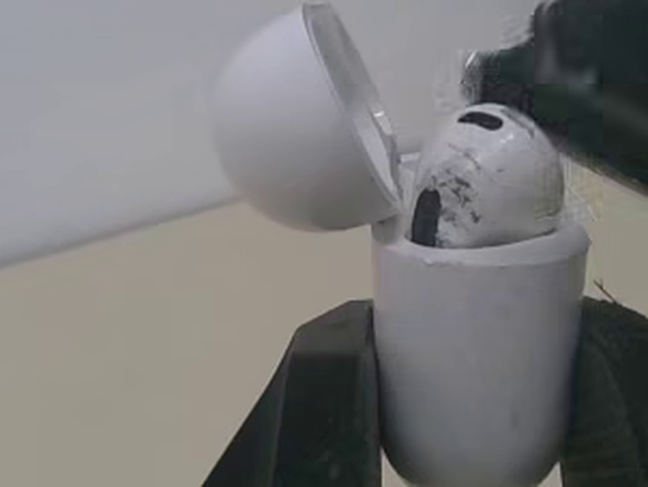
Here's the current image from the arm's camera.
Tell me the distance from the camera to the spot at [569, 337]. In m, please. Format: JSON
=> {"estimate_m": 0.079}
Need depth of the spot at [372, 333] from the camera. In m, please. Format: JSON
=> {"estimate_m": 0.085}
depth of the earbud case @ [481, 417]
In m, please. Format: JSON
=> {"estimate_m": 0.078}
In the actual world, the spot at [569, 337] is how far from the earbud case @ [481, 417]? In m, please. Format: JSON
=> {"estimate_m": 0.011}
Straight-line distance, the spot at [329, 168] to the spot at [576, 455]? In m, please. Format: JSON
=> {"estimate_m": 0.037}
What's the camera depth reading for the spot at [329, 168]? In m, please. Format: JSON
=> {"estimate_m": 0.073}
